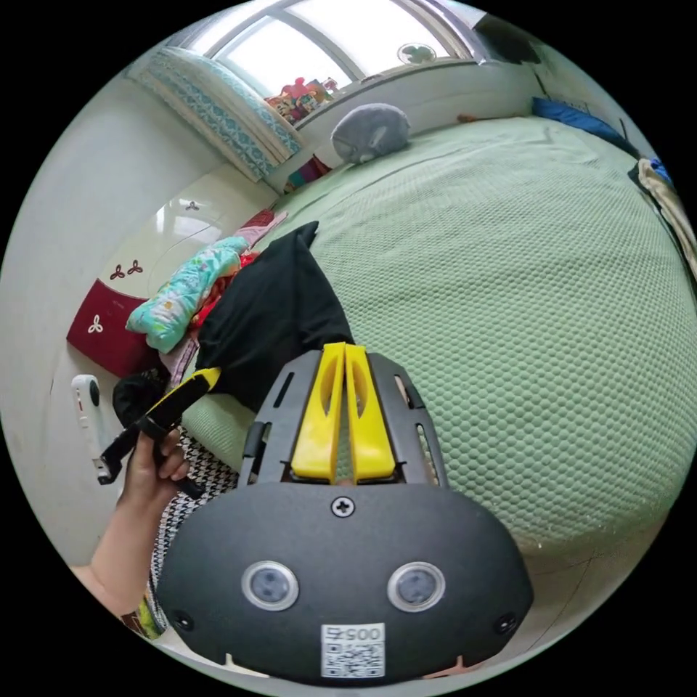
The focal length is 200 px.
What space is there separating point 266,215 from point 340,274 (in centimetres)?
109.2

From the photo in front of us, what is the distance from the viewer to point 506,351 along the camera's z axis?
0.12 meters

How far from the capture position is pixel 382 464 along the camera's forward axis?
6.1cm

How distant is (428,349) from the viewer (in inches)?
6.53

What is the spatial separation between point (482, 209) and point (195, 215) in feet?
4.67

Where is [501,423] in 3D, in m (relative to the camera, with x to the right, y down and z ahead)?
(0.099, 0.047, 0.106)

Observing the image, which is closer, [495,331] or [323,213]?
[495,331]

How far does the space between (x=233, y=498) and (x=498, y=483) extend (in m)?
0.14

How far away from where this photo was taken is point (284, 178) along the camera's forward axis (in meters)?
1.19

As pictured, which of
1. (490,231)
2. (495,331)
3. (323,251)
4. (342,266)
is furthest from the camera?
(323,251)

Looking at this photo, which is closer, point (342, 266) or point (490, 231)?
point (490, 231)

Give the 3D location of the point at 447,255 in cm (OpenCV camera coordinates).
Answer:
(11.0, -10.9, 19.8)

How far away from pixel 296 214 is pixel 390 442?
3.155 feet

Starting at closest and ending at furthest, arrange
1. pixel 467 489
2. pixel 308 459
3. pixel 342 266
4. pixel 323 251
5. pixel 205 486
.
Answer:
pixel 308 459
pixel 467 489
pixel 342 266
pixel 323 251
pixel 205 486

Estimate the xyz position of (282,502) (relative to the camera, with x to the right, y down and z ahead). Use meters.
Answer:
(-0.018, 0.040, 0.044)

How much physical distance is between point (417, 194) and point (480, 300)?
277mm

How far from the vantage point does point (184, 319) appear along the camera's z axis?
1.692 ft

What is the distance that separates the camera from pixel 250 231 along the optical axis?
911 mm

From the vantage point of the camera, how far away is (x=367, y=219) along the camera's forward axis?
0.34 m

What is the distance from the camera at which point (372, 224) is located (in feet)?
1.04

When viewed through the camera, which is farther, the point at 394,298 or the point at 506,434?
the point at 394,298

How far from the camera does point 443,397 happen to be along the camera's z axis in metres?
0.14

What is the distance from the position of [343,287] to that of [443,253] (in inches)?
5.41
